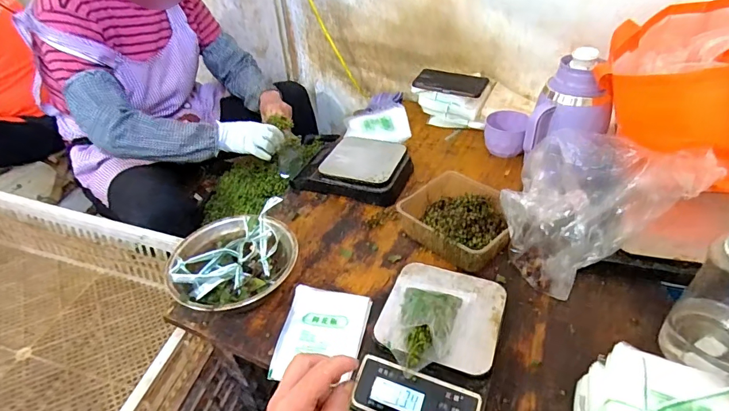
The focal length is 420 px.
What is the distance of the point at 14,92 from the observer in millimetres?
1293

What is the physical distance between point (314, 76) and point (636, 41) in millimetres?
794

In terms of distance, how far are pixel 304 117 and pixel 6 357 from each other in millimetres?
815

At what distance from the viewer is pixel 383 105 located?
1071 mm

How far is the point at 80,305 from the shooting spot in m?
0.857

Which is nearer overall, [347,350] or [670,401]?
[670,401]

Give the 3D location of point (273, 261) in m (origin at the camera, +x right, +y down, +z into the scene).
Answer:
(-0.147, 0.091, 0.684)

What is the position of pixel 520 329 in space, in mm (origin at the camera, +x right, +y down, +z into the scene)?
(209, 166, 566)

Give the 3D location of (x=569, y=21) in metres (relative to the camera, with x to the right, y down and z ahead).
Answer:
(0.424, -0.381, 0.872)

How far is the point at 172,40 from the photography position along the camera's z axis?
98.7 centimetres

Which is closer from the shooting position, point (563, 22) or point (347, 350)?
point (347, 350)

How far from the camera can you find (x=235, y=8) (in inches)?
47.67

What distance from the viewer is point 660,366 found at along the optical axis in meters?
0.429

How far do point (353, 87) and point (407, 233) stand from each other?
2.016 feet

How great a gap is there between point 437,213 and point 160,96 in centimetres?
71.9

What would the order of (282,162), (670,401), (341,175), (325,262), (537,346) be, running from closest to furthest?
(670,401)
(537,346)
(325,262)
(341,175)
(282,162)

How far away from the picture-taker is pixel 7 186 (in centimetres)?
179.9

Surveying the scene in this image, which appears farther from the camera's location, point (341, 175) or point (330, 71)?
point (330, 71)

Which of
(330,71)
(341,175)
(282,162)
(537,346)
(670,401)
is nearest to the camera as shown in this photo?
(670,401)

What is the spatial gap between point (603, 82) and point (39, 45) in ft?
3.464

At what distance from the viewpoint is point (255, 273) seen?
0.667 meters

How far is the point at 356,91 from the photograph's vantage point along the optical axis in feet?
3.916

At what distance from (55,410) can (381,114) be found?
86.6 centimetres
